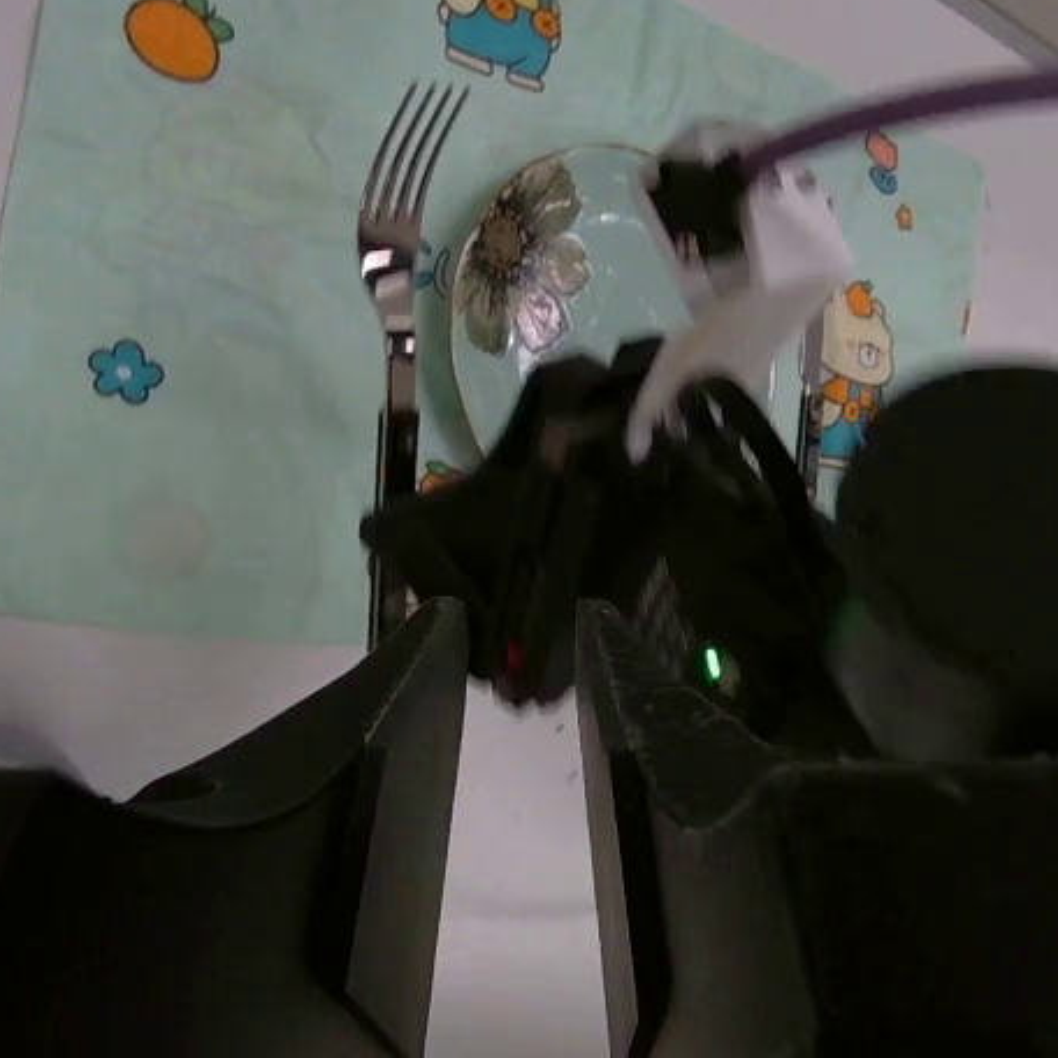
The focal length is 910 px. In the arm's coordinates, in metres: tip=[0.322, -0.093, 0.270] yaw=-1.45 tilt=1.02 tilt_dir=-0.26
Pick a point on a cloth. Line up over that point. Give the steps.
Cloth: at (165, 476)
Spot straight below the gripper: (213, 566)
Offset right in the picture ≈ -0.019 m
Offset up in the picture ≈ 0.037 m
Picture right, in the arm's axes = (cos(yaw), sin(yaw)) = (cos(-1.45), sin(-1.45)) = (0.121, -0.993)
Picture up, in the arm's axes = (-sin(yaw), cos(yaw)) = (0.993, 0.121)
Move = offset right * picture right + offset up * picture up = -0.019 * (0.121, -0.993) + 0.037 * (0.993, 0.121) = (0.034, 0.023) m
New position = tip + move = (0.322, -0.093) + (0.034, 0.023) = (0.356, -0.070) m
Distance to move = sqrt(0.034^2 + 0.023^2) = 0.041 m
Lined up before the move (within 0.02 m)? 0.041 >= 0.02, so no
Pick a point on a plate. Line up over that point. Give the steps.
Plate: at (562, 274)
Spot straight below the gripper: (213, 566)
Offset right in the picture ≈ 0.163 m
Offset up in the picture ≈ 0.141 m
Picture right, in the arm's axes = (cos(yaw), sin(yaw)) = (cos(-1.45), sin(-1.45)) = (0.121, -0.993)
Picture up, in the arm's axes = (-sin(yaw), cos(yaw)) = (0.993, 0.121)
Move = offset right * picture right + offset up * picture up = 0.163 * (0.121, -0.993) + 0.141 * (0.993, 0.121) = (0.160, -0.145) m
New position = tip + move = (0.322, -0.093) + (0.160, -0.145) = (0.482, -0.238) m
Distance to move = sqrt(0.160^2 + (-0.145)^2) = 0.216 m
Lined up before the move (within 0.02 m)? 0.216 >= 0.02, so no
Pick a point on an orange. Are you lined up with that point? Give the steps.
Orange: at (177, 35)
Spot straight below the gripper: (213, 566)
Offset right in the picture ≈ -0.017 m
Offset up in the picture ≈ 0.214 m
Picture right, in the arm's axes = (cos(yaw), sin(yaw)) = (cos(-1.45), sin(-1.45)) = (0.121, -0.993)
Picture up, in the arm's axes = (-sin(yaw), cos(yaw)) = (0.993, 0.121)
Move = offset right * picture right + offset up * picture up = -0.017 * (0.121, -0.993) + 0.214 * (0.993, 0.121) = (0.210, 0.043) m
New position = tip + move = (0.322, -0.093) + (0.210, 0.043) = (0.532, -0.050) m
Distance to move = sqrt(0.210^2 + 0.043^2) = 0.214 m
Lined up (within 0.02 m)? 0.214 >= 0.02, so no
